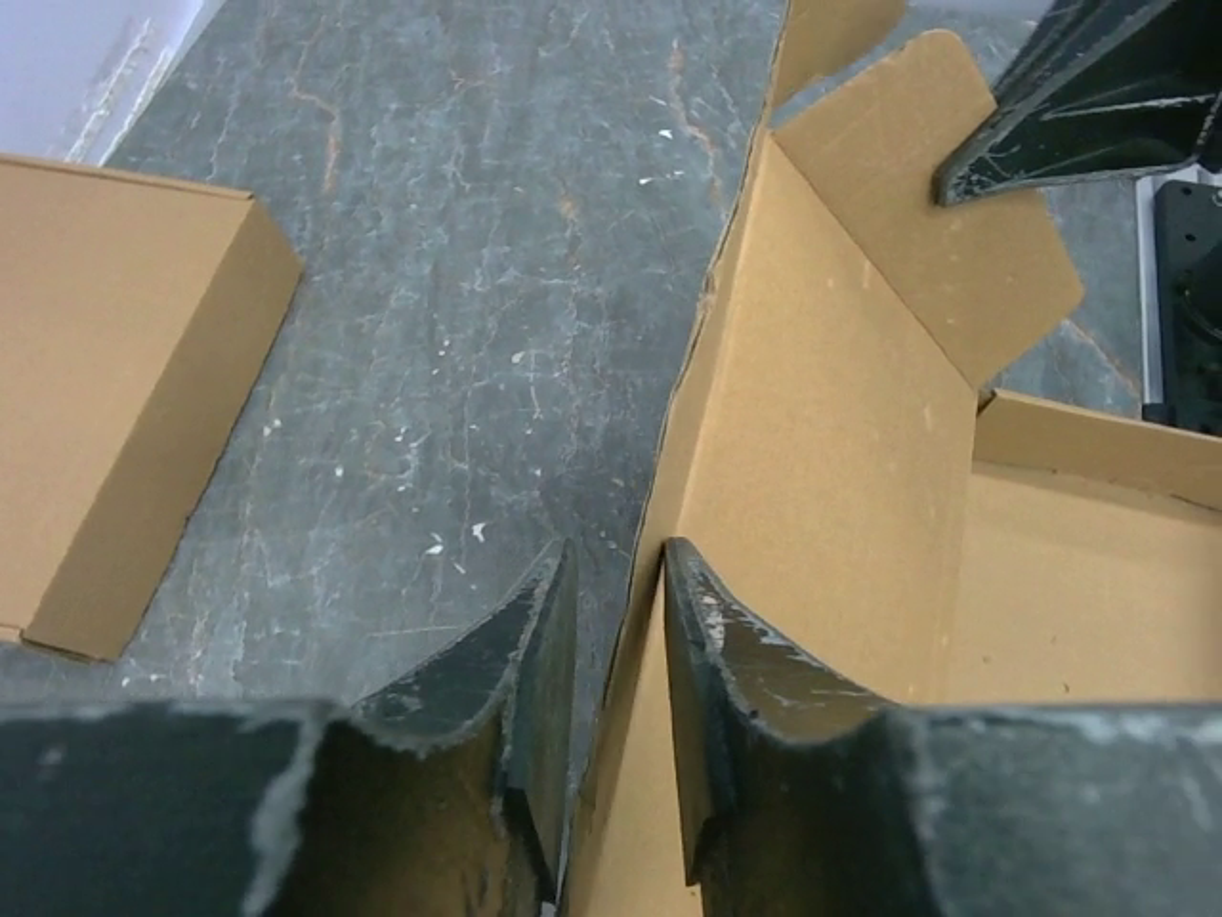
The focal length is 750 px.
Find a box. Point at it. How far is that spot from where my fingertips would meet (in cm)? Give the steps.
Where the fingertips would meet: at (610, 554), depth ≈ 14.9 cm
Box: at (146, 287), depth ≈ 39.7 cm
Forward = object depth − fingertip depth = 39.7 − 14.9 = 24.8 cm
Right of the fingertips ≈ -25.4 cm
Down from the fingertips ≈ -11.1 cm
Distance = √(forward² + right² + down²) = √(24.8² + (-25.4)² + (-11.1)²) = 37.2 cm
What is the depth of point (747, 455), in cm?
19.7
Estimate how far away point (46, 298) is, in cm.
39.4
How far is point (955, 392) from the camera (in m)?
0.301
